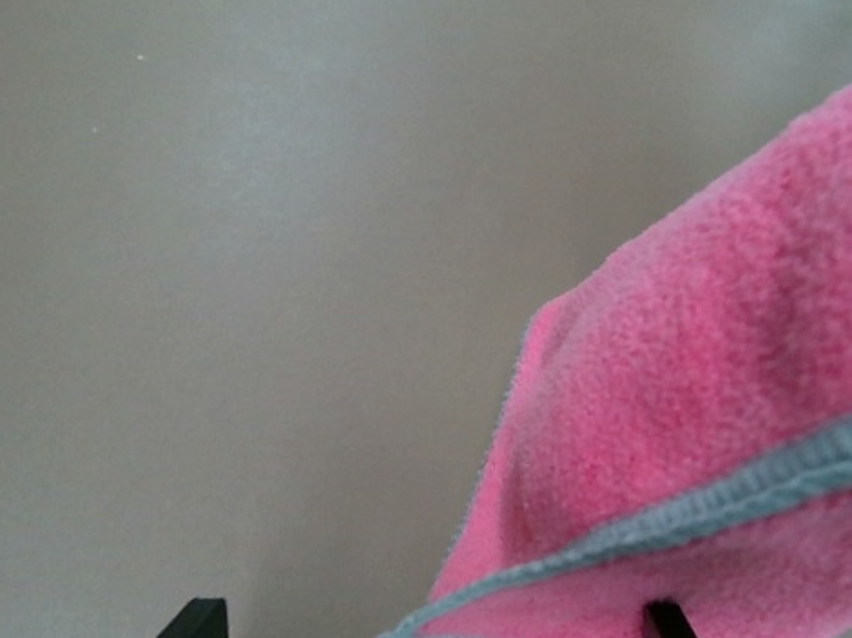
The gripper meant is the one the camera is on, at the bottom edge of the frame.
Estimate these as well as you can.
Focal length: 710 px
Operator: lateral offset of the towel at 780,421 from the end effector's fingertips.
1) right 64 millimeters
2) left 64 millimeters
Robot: 1
